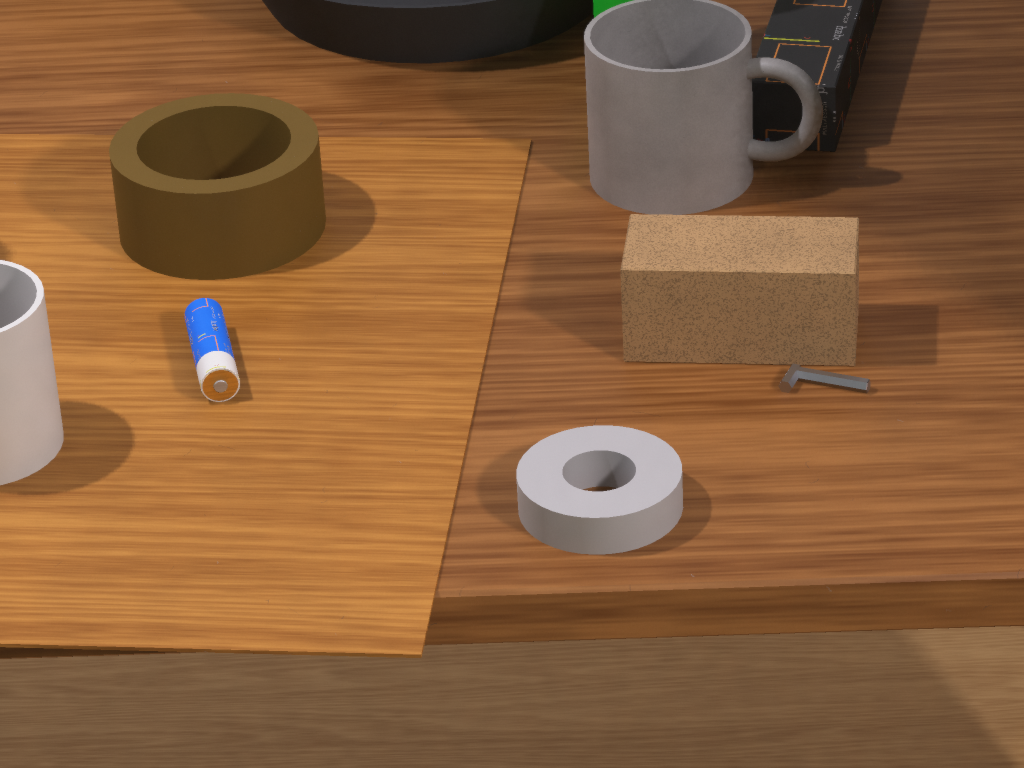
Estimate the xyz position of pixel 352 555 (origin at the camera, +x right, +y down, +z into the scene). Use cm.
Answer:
(-6.8, 7.3, 151.4)

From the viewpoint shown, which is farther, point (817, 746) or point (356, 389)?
point (817, 746)

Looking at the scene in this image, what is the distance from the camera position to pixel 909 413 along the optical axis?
5.216ft

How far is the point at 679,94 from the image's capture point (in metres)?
1.716

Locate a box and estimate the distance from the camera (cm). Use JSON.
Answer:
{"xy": [740, 289], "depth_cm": 160.9}

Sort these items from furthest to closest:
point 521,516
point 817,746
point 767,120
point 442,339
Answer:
point 817,746 > point 767,120 > point 442,339 > point 521,516

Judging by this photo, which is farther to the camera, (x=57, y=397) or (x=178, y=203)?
(x=178, y=203)

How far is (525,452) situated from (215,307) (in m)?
0.181

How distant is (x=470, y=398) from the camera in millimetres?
1615

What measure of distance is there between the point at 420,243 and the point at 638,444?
0.237 m

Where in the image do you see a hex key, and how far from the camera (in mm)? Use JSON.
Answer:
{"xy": [822, 379], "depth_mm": 1610}

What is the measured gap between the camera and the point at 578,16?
75.82 inches

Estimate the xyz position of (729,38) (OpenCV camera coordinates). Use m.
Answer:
(0.109, -0.173, 1.770)

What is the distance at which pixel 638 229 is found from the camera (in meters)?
1.640

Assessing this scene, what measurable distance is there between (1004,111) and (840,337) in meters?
0.262

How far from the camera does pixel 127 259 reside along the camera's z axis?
1.737 metres

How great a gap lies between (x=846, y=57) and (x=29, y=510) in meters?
0.511

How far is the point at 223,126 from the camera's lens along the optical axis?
177.2 cm

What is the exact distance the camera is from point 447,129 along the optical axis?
183.9 centimetres
